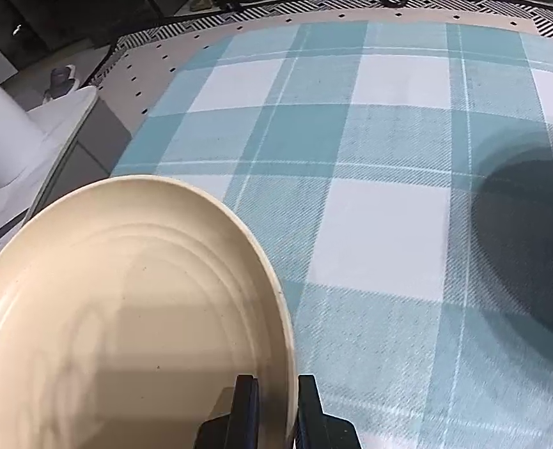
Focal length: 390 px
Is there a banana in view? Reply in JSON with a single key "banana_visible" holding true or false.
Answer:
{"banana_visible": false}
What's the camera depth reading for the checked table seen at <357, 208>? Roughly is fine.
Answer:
~23 cm.
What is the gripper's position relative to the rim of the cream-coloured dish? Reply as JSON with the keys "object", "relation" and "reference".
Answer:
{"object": "black gripper fingers", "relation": "on either side of", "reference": "rim of the cream-coloured dish"}
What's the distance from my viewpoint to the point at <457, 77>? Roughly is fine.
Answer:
~28 cm.
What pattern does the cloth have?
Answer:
Blue-green and white checks
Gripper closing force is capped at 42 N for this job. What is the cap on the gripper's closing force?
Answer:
42 N
